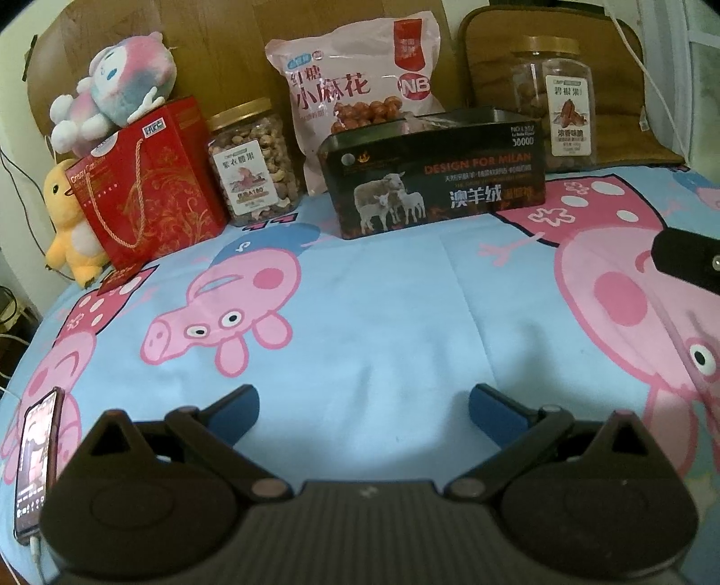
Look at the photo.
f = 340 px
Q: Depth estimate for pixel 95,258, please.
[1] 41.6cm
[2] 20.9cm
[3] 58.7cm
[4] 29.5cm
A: [1]
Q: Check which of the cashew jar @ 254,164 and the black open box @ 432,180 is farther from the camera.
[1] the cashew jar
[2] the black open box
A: [1]
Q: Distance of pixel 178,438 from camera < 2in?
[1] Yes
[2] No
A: [2]
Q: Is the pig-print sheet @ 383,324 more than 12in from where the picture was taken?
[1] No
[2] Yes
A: [1]
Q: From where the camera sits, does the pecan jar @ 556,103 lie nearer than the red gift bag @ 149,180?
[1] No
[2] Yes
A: [2]
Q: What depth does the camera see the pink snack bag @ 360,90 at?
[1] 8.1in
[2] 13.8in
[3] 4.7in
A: [2]
